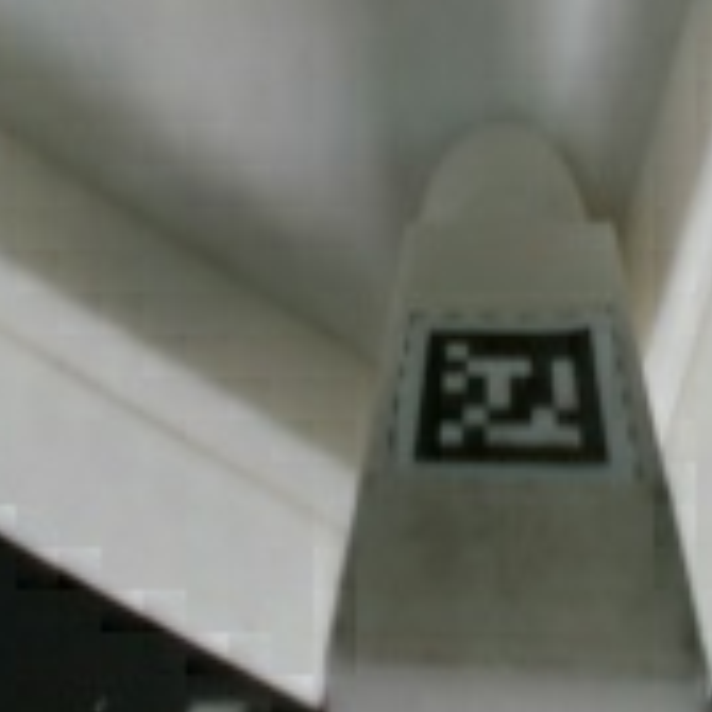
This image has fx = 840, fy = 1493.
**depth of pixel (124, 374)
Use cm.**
13.6

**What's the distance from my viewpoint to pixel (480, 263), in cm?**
9.8

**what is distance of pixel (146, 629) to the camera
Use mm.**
182

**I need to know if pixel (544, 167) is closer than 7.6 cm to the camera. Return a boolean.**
false

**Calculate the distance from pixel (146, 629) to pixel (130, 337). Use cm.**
5.8

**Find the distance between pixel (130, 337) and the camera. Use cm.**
13.5

